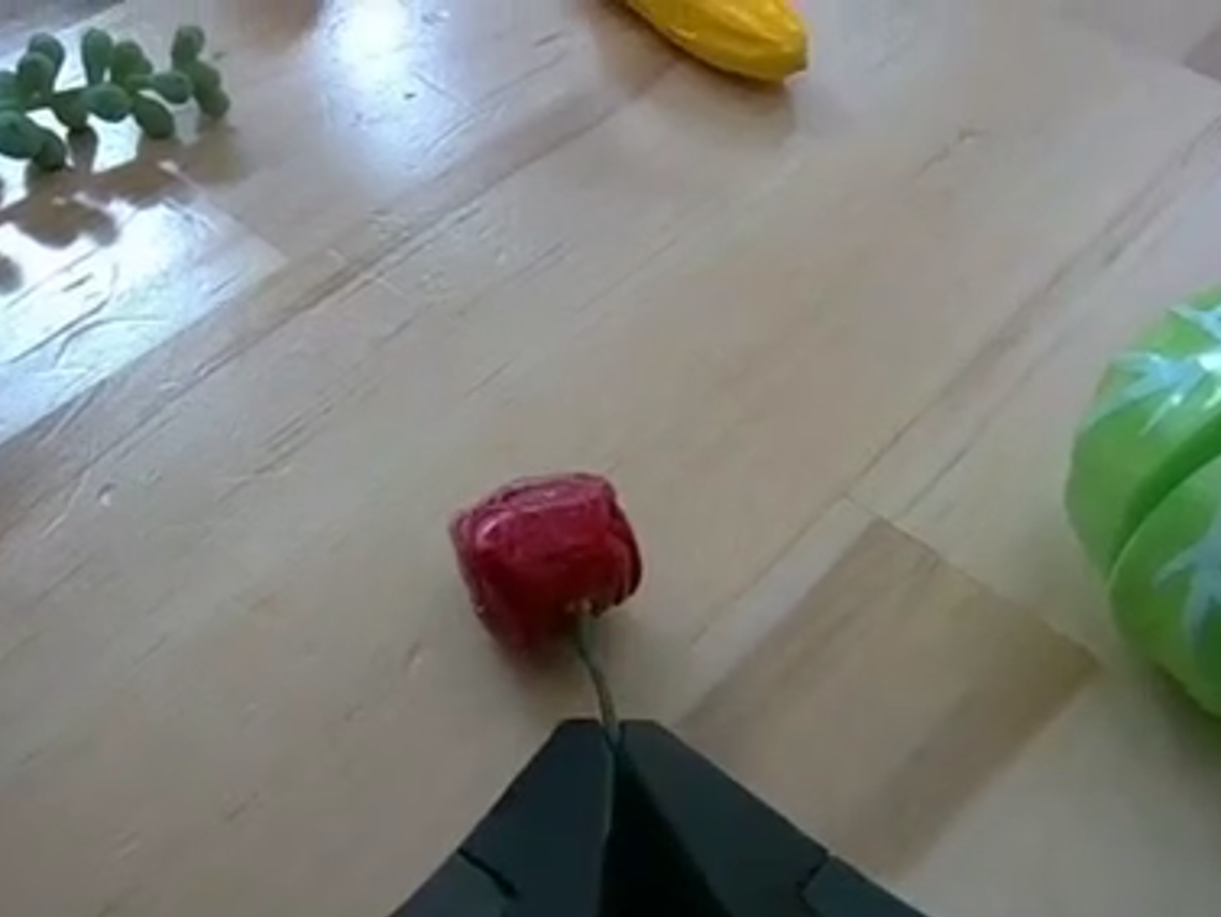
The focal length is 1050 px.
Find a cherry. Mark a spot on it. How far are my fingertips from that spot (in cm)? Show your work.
Where the fingertips would meet: pixel (629, 776), depth ≈ 11.0 cm
Cherry: pixel (548, 558), depth ≈ 11.3 cm
Ahead = object depth - fingertip depth = 11.3 - 11.0 = 0.3 cm
Right of the fingertips ≈ -0.8 cm
Down from the fingertips ≈ -2.3 cm
Total distance = √(ahead² + right² + down²) = √(0.3² + (-0.8)² + (-2.3)²) = 2.5 cm
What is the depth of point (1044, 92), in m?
0.186
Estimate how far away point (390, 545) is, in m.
0.136
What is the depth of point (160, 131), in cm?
18.0
